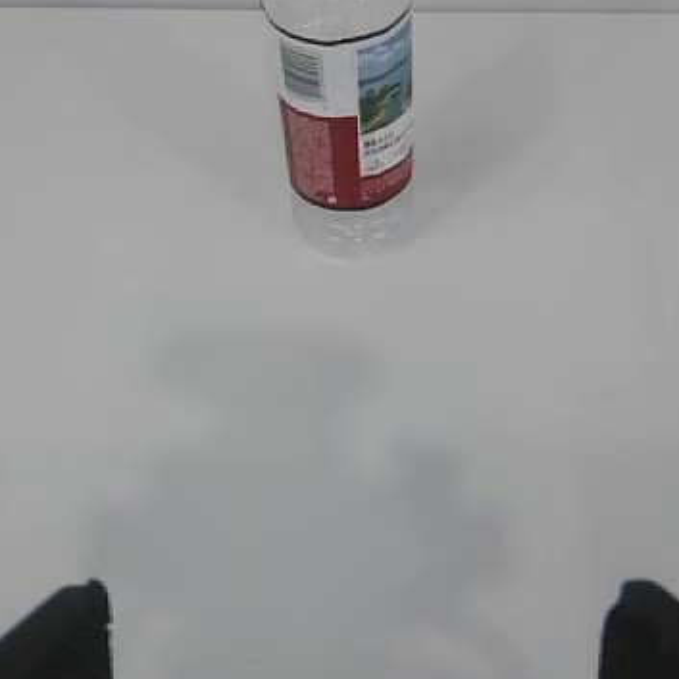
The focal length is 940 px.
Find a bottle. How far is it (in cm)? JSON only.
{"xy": [343, 41], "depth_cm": 38.1}
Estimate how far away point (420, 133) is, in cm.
53.1
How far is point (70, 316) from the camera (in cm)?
46.4
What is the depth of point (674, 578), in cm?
37.1
